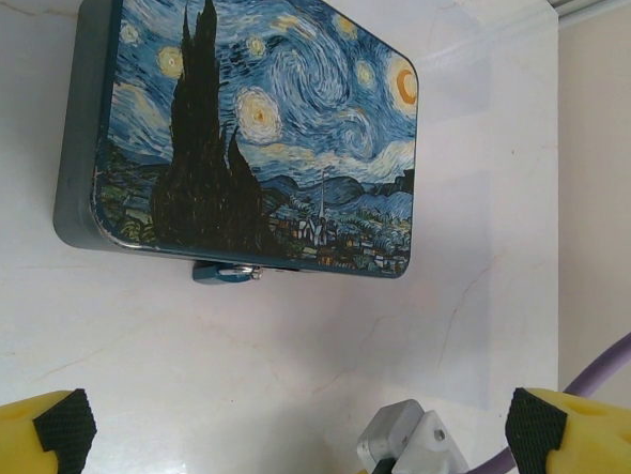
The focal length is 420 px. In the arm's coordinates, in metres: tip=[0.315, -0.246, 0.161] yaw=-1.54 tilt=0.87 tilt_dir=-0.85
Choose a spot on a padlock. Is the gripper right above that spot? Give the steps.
Padlock: pixel (227, 275)
Where the gripper would land: (95, 342)
Offset right in the image ≈ 0.057 m
Offset up in the image ≈ 0.031 m
Image right, in the arm's axes = (cos(yaw), sin(yaw)) = (cos(-1.54), sin(-1.54)) = (0.031, -1.000)
Image up, in the arm's axes = (-sin(yaw), cos(yaw)) = (1.000, 0.031)
Move = offset right * image right + offset up * image up = 0.057 * (0.031, -1.000) + 0.031 * (1.000, 0.031) = (0.033, -0.056) m
New position = tip + move = (0.315, -0.246) + (0.033, -0.056) = (0.348, -0.302) m
Length of the move = sqrt(0.033^2 + (-0.056)^2) = 0.065 m
Lined up (within 0.02 m)? 0.065 >= 0.02, so no
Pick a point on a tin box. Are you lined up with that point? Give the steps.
Tin box: pixel (257, 137)
Where the gripper would land: (95, 342)
Offset right in the image ≈ 0.040 m
Offset up in the image ≈ 0.088 m
Image right, in the arm's axes = (cos(yaw), sin(yaw)) = (cos(-1.54), sin(-1.54)) = (0.031, -1.000)
Image up, in the arm's axes = (-sin(yaw), cos(yaw)) = (1.000, 0.031)
Move = offset right * image right + offset up * image up = 0.040 * (0.031, -1.000) + 0.088 * (1.000, 0.031) = (0.089, -0.037) m
New position = tip + move = (0.315, -0.246) + (0.089, -0.037) = (0.404, -0.283) m
Length of the move = sqrt(0.089^2 + (-0.037)^2) = 0.096 m
Lined up (within 0.02 m)? 0.096 >= 0.02, so no
